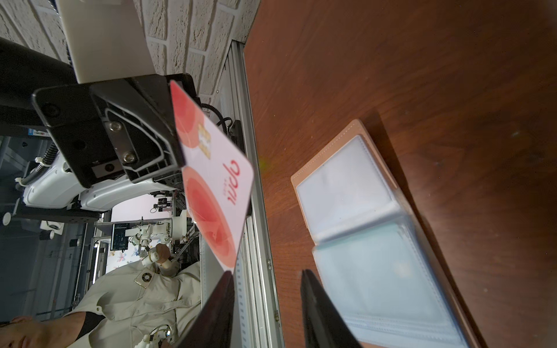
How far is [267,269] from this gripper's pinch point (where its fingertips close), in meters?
0.246

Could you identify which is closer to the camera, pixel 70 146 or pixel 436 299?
pixel 436 299

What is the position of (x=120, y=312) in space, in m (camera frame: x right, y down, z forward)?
(-0.703, 0.615, 0.913)

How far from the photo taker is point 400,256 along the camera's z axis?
131mm

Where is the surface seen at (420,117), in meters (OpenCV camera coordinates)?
(0.097, -0.033, 0.127)

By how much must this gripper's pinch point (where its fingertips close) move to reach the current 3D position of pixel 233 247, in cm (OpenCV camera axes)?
(-1.8, -1.8, -0.4)

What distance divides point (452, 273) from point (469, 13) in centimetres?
13.5

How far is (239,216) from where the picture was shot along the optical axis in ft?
0.267

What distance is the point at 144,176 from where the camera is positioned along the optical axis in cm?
15.2

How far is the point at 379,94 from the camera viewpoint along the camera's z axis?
150mm

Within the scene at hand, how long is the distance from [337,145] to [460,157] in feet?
0.279

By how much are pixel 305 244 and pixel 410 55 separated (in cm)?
19.1

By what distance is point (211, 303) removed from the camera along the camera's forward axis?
0.072 m

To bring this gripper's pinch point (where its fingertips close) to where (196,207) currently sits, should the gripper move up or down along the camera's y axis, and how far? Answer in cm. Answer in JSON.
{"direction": "up", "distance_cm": 3.1}

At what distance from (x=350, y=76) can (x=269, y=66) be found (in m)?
0.177

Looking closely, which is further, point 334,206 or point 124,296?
point 124,296

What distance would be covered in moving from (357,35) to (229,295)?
0.202m

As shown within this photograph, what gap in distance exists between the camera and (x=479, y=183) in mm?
103

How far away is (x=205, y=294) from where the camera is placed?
2.405 ft

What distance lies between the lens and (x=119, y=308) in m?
0.922

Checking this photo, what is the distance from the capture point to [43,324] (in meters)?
0.761

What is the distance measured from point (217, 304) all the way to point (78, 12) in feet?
0.639

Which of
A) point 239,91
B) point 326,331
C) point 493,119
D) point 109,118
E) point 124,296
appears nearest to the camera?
point 326,331

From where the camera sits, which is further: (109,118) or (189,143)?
(109,118)

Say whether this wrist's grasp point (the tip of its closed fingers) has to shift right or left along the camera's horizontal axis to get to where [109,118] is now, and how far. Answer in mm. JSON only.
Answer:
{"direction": "left", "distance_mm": 113}

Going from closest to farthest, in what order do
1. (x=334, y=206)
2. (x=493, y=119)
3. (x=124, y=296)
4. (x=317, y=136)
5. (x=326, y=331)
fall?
(x=326, y=331), (x=493, y=119), (x=334, y=206), (x=317, y=136), (x=124, y=296)

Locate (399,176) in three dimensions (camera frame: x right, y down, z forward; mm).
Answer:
(91, 3, 139)
